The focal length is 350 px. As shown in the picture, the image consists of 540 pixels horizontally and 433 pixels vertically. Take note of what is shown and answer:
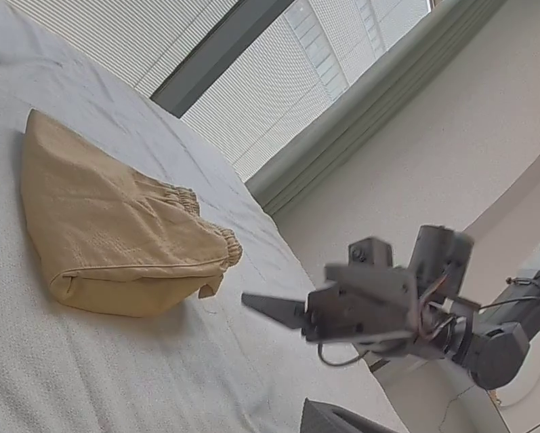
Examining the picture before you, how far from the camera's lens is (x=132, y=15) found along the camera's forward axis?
1.120 metres

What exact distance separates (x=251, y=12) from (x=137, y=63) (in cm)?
51.2

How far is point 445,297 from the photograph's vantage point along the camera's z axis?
1.110 ft

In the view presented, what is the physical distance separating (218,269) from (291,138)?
1.746 m

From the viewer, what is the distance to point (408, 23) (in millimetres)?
1970

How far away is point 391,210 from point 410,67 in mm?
813

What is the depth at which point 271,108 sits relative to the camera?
178.0 centimetres

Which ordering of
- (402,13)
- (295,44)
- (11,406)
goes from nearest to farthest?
(11,406), (295,44), (402,13)

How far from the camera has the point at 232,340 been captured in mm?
443

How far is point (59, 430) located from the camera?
0.163 metres

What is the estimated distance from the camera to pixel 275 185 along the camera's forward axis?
6.762 feet

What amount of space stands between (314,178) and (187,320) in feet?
6.231

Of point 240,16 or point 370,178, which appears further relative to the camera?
point 370,178

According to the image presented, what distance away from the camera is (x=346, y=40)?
176.1cm

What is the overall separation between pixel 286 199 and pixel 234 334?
1758 millimetres

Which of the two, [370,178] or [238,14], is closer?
[238,14]

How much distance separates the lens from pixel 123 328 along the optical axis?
0.279m

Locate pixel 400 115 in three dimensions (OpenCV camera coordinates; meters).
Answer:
(0.834, -0.615, 2.242)

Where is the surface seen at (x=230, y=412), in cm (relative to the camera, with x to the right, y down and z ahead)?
(-2.9, 20.1, 33.7)

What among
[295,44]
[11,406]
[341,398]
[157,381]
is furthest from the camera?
[295,44]

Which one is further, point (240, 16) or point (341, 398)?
point (240, 16)

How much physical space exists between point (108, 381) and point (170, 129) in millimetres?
965

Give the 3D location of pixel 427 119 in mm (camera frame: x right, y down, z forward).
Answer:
(983, -579, 2191)
